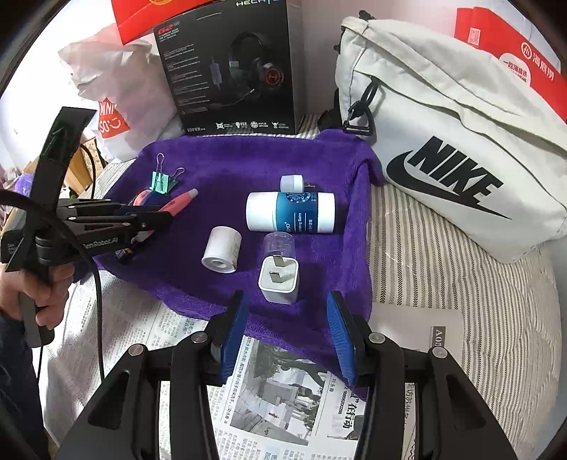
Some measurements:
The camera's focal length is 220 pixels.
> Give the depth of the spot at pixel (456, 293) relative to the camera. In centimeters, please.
15.7
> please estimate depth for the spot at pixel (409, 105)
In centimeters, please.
15.0
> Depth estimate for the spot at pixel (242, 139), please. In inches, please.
9.9
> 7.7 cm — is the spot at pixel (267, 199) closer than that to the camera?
No
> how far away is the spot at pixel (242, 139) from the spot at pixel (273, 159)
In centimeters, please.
5.0
